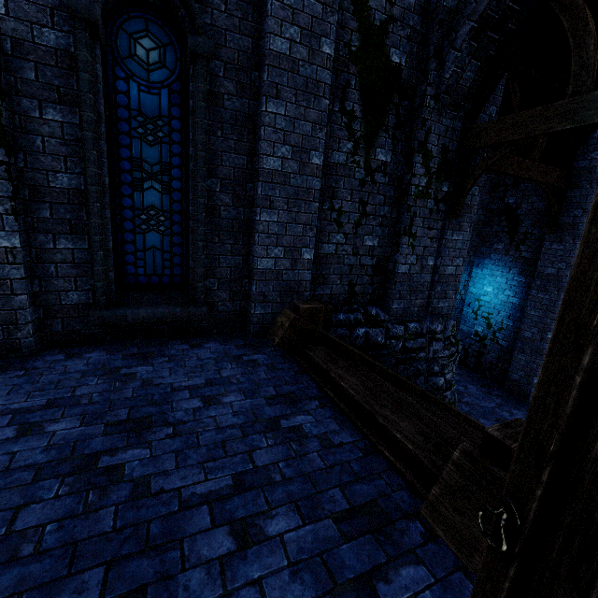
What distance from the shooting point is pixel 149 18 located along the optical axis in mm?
3986

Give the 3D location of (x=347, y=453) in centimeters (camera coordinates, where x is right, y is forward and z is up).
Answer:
(42, 262, -136)

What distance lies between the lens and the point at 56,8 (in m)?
3.31

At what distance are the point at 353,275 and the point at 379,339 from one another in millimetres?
1371

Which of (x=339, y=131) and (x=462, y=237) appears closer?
(x=339, y=131)

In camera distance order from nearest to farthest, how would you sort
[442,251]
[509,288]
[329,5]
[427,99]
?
[329,5] → [427,99] → [442,251] → [509,288]

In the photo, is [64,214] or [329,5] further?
[329,5]

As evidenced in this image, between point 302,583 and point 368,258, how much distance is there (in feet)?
16.7

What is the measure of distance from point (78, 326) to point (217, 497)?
3.40 metres

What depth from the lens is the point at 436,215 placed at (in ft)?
19.6

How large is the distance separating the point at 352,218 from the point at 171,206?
3.11 metres

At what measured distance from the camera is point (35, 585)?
1.53 meters

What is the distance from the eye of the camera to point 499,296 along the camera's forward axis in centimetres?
1062

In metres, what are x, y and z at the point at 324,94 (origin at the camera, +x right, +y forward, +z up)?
(0.38, 4.47, 3.05)

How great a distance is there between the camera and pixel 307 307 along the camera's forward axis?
4266 mm

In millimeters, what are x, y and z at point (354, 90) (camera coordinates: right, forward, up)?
(917, 4934, 3446)

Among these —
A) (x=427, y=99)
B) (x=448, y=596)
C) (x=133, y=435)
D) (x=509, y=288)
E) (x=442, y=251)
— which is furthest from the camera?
(x=509, y=288)

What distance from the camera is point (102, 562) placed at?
1.66m

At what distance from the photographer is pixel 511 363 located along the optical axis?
32.9 ft

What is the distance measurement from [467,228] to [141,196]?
6.30 meters

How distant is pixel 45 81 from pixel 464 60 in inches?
238

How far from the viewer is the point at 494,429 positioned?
1.84 metres

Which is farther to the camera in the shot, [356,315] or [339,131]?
[356,315]
